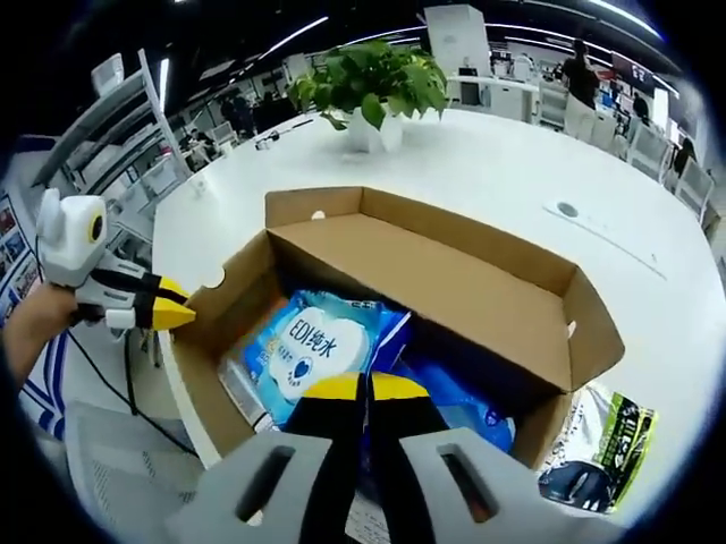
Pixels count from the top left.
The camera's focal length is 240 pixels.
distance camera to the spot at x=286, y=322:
171 millimetres.
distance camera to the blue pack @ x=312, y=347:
143 millimetres.
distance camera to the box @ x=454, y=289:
171 millimetres.
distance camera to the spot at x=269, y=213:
237 millimetres.
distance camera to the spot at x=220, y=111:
4222 millimetres.
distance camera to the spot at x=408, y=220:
293 millimetres.
